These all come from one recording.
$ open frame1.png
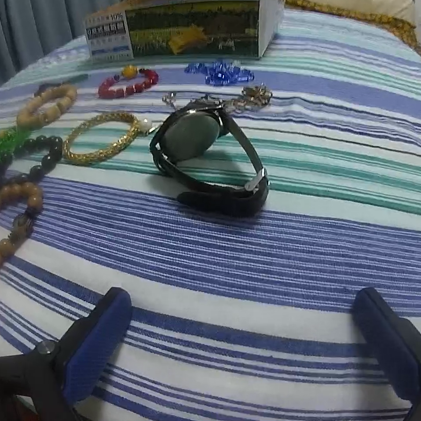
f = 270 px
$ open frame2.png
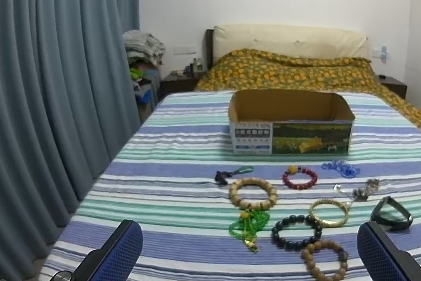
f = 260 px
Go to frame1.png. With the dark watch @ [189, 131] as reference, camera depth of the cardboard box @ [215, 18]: farther.
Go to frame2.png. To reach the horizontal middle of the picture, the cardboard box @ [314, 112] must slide left.
